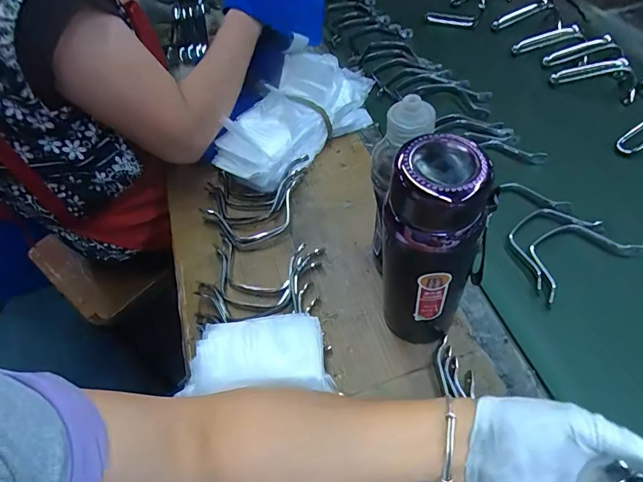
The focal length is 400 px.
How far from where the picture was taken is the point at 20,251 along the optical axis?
1.17 metres

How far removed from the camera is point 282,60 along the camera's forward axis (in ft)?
2.10

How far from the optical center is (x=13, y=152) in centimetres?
50.0

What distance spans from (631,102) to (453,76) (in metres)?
0.29

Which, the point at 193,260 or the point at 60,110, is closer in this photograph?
the point at 60,110

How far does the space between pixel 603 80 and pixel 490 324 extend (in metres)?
0.54

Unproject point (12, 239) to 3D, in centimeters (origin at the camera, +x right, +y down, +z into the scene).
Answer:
(-86.6, -0.5, 113.2)

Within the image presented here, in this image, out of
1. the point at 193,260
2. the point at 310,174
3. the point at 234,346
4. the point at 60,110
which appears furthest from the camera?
the point at 310,174

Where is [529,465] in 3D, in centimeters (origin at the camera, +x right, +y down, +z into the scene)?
(14.2, 15.3, 27.5)

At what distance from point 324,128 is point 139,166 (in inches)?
10.77

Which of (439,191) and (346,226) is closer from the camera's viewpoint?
(439,191)

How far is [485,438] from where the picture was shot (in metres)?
0.29

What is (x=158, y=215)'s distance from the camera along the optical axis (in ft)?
2.13

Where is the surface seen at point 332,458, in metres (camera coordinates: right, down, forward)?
(0.008, 0.158, 0.293)

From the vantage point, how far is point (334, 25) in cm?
87.7

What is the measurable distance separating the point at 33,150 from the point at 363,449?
509 mm

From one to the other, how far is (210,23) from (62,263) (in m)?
0.60

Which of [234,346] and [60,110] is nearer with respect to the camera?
[234,346]

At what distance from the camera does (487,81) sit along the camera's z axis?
712 millimetres

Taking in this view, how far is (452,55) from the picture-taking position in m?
0.77

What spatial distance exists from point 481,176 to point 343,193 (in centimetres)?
31.6

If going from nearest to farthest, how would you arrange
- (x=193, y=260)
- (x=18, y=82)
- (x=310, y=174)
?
(x=18, y=82) < (x=193, y=260) < (x=310, y=174)

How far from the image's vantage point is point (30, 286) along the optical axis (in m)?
1.23
